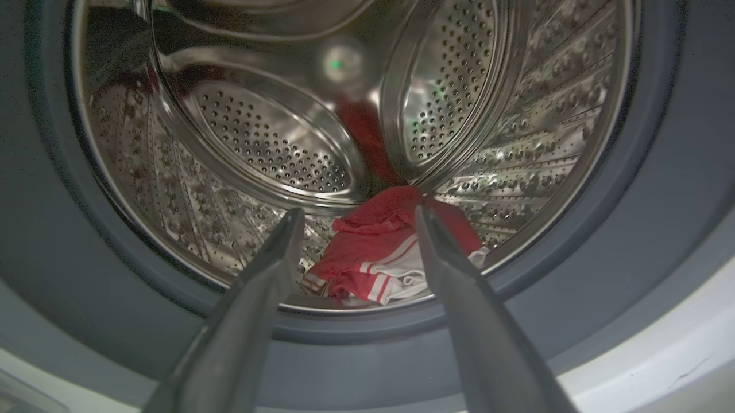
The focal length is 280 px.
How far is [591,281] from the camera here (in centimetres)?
18.6

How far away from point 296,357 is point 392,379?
0.239ft

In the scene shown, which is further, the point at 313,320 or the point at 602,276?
the point at 313,320

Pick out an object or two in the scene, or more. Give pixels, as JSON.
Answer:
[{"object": "clothes", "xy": [379, 253]}]

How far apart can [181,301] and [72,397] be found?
0.08 m

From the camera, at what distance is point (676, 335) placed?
6.74 inches

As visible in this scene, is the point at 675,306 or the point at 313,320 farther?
the point at 313,320

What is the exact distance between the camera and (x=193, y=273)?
0.19m

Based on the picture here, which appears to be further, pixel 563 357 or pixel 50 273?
pixel 563 357

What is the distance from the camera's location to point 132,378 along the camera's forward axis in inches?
5.70

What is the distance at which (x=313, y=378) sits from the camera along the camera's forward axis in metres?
0.20

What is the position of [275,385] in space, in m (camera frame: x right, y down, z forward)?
(-0.059, 0.122, 0.183)

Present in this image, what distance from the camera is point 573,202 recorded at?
21.4 cm

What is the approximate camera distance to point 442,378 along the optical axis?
0.20 metres

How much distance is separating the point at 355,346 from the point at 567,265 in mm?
175

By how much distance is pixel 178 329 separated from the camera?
16.2 centimetres

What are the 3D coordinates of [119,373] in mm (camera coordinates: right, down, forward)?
(-129, 91, 142)

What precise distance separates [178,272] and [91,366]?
0.06 metres
